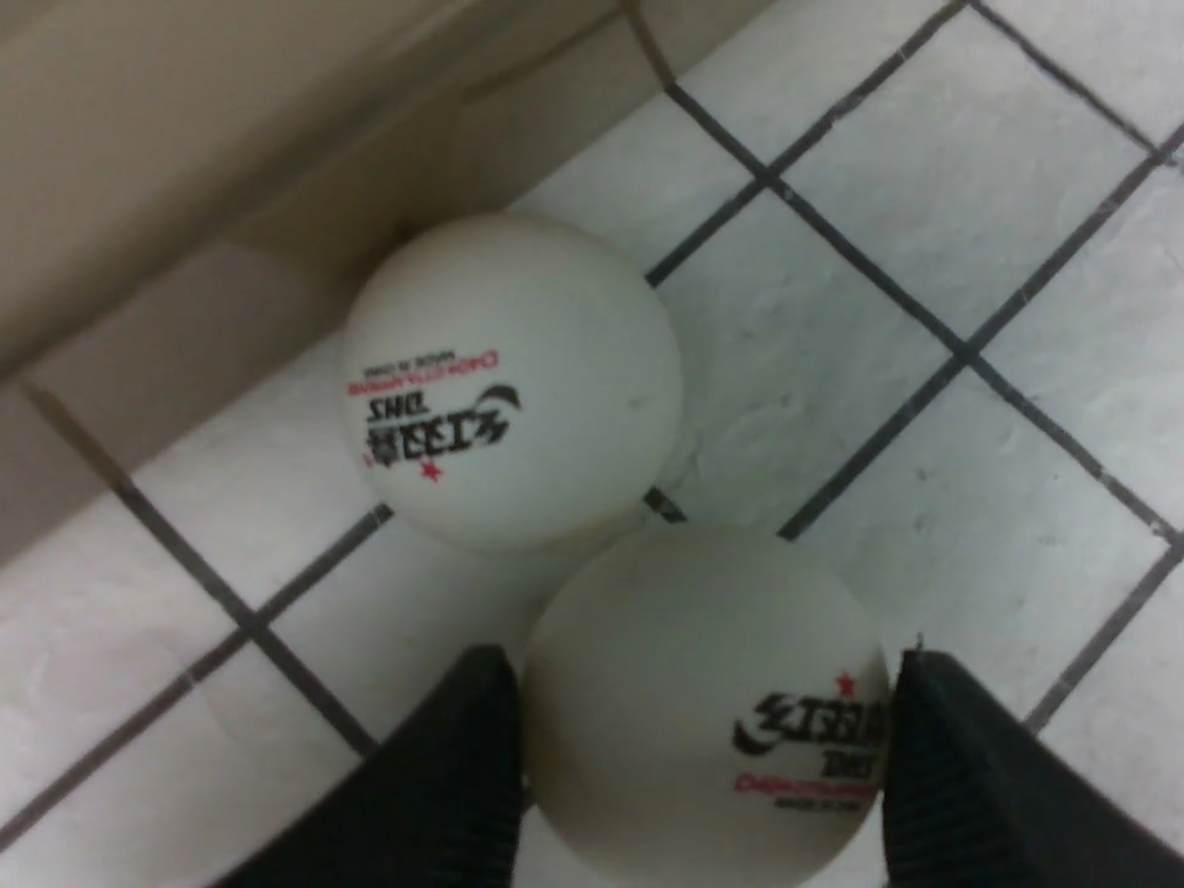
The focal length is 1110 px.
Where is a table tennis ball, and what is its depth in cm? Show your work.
Position in the image: (707, 682)
Endpoints: (523, 707), (886, 707)
Span in pixels = 886 - 523 = 363 px
True span ≈ 3.6 cm
Distance = focal length · true span / span in pixels = 1110 · 3.6 / 363 = 11.0 cm
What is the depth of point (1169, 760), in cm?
14.3
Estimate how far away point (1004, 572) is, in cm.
14.9
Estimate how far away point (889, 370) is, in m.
0.157
